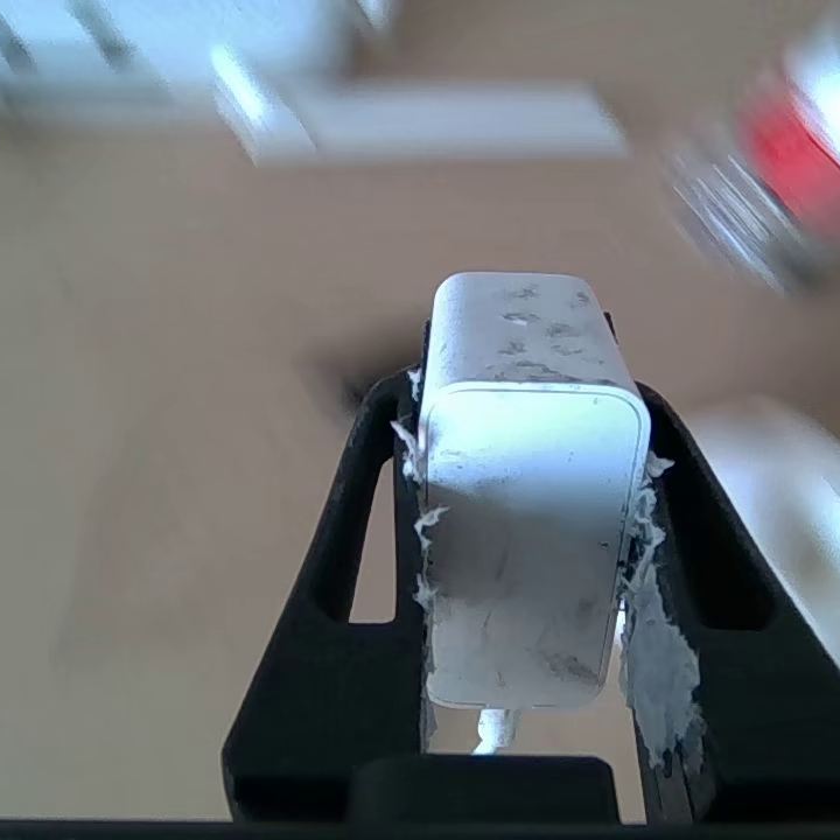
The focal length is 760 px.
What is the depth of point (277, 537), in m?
0.294
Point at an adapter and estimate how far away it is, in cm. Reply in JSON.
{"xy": [524, 490], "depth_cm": 10.2}
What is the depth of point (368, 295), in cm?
32.0
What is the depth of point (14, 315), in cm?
27.6
